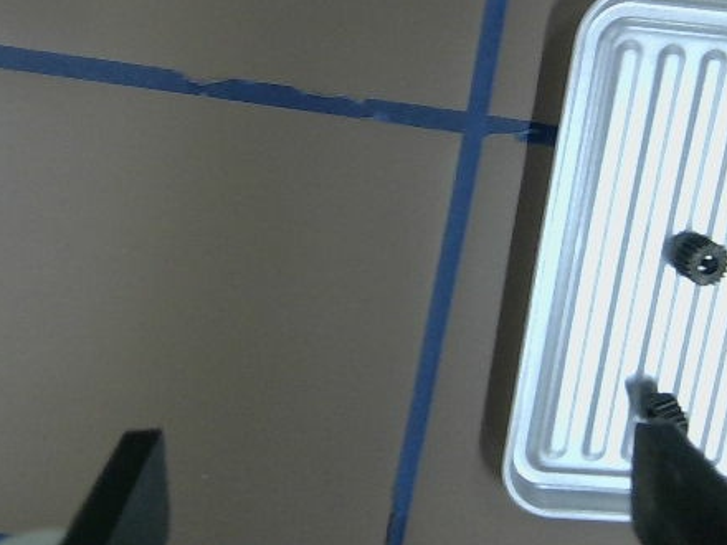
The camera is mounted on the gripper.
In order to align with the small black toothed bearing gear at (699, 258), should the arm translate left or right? My answer: right.
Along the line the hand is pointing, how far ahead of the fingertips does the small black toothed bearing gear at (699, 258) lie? The small black toothed bearing gear at (699, 258): 19.5 centimeters.
